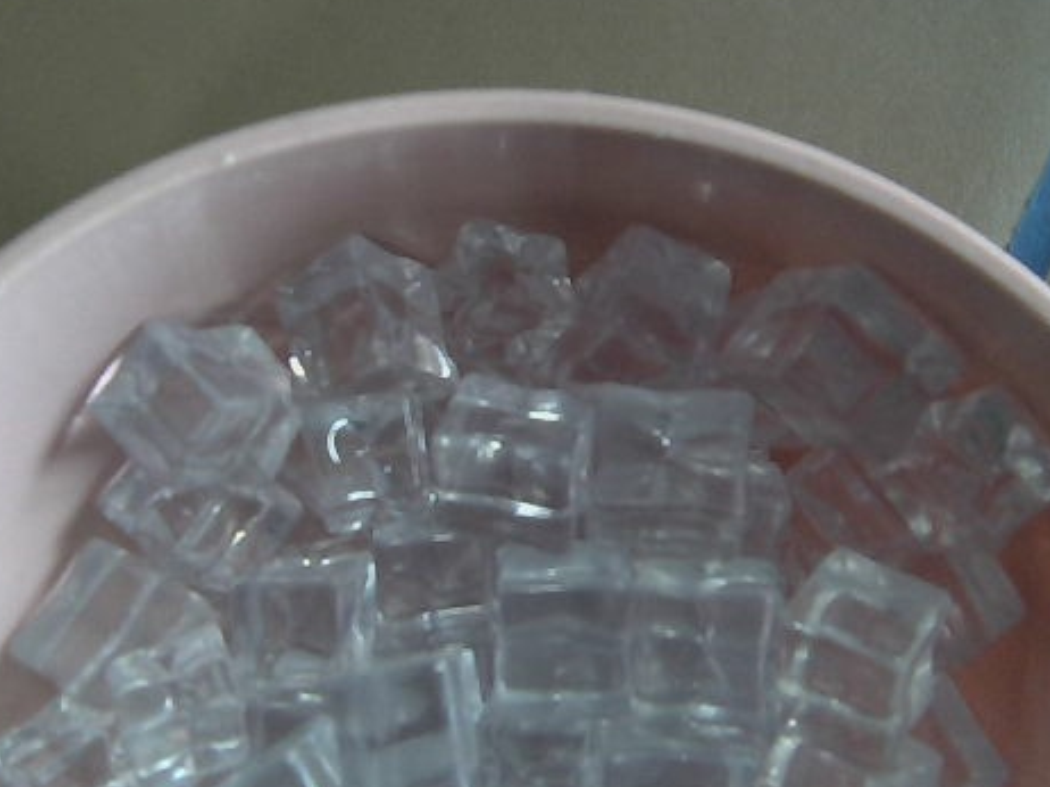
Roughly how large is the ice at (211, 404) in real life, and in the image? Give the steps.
Actual span ≈ 3.1 cm
Edges: (89, 398), (287, 409)
Span in the image = √((287 − 89)² + (409 − 398)²) = 198 px
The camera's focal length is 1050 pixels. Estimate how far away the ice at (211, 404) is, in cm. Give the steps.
Distance from the camera = focal length × actual span / span in the image = 1050 × 3.1 / 198 = 16.4 cm
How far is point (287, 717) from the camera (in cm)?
17.7
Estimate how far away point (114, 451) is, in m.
0.18
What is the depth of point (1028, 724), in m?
0.18
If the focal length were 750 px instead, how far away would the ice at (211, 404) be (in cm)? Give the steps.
Distance from the camera = focal length × actual span / span in the image = 750 × 3.1 / 198 = 11.7 cm
